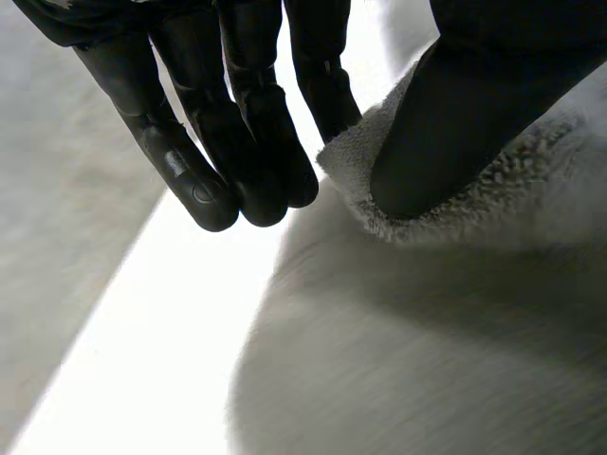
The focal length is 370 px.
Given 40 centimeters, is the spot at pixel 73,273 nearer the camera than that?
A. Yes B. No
B
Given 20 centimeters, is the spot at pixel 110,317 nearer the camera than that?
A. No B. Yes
A
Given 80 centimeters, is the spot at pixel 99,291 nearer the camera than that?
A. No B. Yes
B
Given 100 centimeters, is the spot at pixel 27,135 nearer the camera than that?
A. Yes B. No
A
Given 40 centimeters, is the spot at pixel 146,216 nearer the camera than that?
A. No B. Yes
A
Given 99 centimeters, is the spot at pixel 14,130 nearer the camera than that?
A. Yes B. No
A
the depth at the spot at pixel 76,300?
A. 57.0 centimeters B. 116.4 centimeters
A
